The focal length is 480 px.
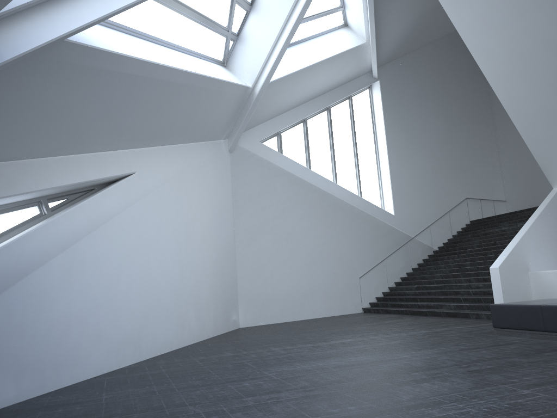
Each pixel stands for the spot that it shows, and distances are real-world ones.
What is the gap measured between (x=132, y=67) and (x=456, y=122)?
63.3 ft

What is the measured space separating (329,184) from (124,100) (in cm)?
1076

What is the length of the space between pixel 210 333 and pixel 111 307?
4.68 metres

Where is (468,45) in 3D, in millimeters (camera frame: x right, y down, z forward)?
(5127, -4406, 13047)

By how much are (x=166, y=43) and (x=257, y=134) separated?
6.34 metres

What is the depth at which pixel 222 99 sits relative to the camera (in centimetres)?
1259

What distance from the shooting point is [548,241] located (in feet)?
47.0

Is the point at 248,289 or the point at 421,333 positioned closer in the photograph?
the point at 421,333

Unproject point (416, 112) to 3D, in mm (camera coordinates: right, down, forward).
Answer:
(6230, -4338, 21794)

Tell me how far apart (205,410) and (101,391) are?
212 cm

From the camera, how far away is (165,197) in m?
10.7

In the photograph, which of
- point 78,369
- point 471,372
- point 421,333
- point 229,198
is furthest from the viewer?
point 229,198

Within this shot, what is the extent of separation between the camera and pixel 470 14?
12.1 m

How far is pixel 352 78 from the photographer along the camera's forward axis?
64.2ft

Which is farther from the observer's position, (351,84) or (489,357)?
(351,84)

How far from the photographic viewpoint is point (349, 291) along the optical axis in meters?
17.7

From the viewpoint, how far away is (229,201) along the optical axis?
49.6 ft

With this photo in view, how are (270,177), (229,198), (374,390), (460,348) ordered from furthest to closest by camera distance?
(270,177)
(229,198)
(460,348)
(374,390)

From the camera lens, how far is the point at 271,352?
345 inches

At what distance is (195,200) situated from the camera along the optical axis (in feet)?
40.6

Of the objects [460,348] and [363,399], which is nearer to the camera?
[363,399]

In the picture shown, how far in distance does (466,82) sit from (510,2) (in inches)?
568

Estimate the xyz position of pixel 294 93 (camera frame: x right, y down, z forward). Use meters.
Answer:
(0.56, -4.00, 16.69)
